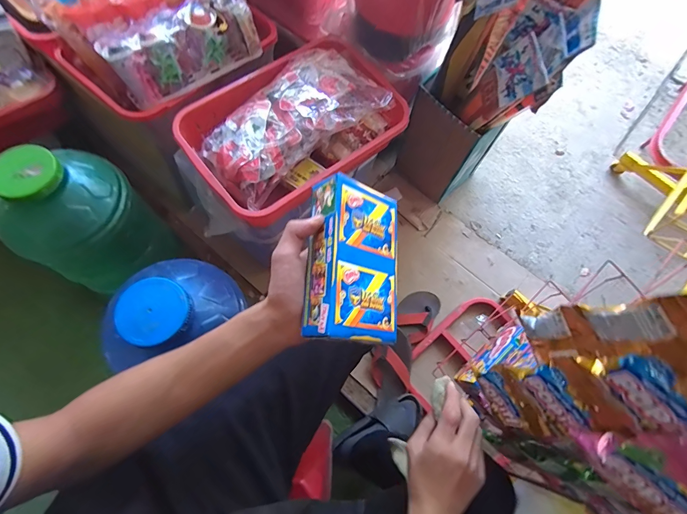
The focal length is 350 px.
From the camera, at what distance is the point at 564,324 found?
1.206 ft

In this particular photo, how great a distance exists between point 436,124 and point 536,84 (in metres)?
0.482

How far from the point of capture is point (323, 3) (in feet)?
3.223

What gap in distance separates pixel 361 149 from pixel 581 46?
1.392 feet

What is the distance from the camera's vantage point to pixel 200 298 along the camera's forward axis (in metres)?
0.654

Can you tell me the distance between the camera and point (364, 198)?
0.357m

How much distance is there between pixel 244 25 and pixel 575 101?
4.383 ft

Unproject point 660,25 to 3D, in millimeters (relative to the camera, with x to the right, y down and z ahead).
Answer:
(1466, -1070, 1631)

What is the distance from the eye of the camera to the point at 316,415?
0.492 metres

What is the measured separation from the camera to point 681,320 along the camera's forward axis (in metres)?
0.249

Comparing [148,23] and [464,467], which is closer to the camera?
[464,467]

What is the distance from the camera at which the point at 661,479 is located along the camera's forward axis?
271 millimetres

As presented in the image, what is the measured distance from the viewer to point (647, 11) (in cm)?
165.8

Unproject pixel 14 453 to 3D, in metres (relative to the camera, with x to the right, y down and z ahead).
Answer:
(-0.237, 0.142, 0.254)

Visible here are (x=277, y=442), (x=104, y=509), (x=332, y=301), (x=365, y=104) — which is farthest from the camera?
(x=365, y=104)

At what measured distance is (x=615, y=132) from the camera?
1400 mm

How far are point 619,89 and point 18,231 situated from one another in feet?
6.858

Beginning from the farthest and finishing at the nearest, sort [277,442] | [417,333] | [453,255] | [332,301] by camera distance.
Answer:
[453,255]
[417,333]
[277,442]
[332,301]

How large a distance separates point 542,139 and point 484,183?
1.076 ft

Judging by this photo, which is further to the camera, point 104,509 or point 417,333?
point 417,333

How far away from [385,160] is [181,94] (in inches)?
26.60

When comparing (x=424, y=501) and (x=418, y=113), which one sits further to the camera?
(x=418, y=113)

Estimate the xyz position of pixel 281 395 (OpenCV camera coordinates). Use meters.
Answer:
(-0.080, 0.177, 0.451)
